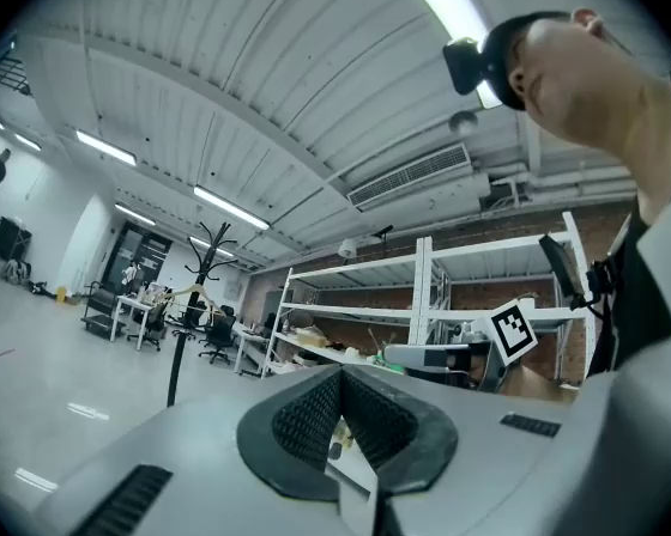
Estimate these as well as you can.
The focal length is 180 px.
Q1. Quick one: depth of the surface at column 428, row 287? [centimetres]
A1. Approximately 110.3 cm.

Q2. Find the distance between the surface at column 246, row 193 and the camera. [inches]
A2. Approximately 101.2 in.

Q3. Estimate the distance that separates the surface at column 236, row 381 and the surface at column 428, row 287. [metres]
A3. Approximately 3.185 m.

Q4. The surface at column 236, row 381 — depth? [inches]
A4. Approximately 97.8 in.

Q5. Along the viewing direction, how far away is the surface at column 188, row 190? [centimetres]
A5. Approximately 247.7 cm.

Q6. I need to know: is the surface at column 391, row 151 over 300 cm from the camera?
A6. No.

